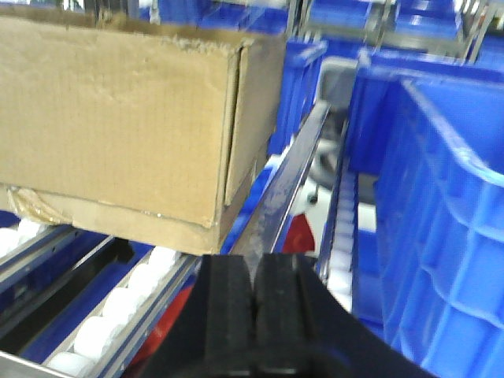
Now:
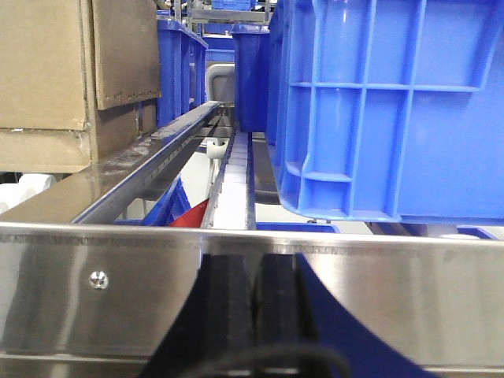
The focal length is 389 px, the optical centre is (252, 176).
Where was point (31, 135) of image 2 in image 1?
[165, 220]
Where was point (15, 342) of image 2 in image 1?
out of view
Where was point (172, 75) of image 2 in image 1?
[289, 107]
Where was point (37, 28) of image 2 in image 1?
[184, 140]
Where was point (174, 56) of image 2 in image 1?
[294, 87]
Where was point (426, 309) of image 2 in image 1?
out of view
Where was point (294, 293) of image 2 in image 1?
on the gripper
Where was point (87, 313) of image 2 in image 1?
out of view
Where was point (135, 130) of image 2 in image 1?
[249, 186]
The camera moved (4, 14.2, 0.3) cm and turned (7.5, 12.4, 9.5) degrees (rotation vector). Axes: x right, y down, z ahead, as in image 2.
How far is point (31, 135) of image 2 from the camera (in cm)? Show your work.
Match in image 1: (165, 220)
Lens distortion: small
Without the rotation = (165, 220) rotated by (-7.5, -12.4, -9.5) degrees = (81, 301)
Parallax in y = 301 - 135 = 166 px
Pixels from centre = 301 - 176 = 125 px
Depth = (focal length · move down - pixels from centre · move ahead) / parallax = (389 · 14.2 - 125 · 0.3) / 166 = (5523.8 - 37.5) / 166 = 5486.3 / 166 = 33.1 cm
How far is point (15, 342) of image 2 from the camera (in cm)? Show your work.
Match in image 1: out of view, so can't triangulate
Depth by eye ≈ 19.1 cm
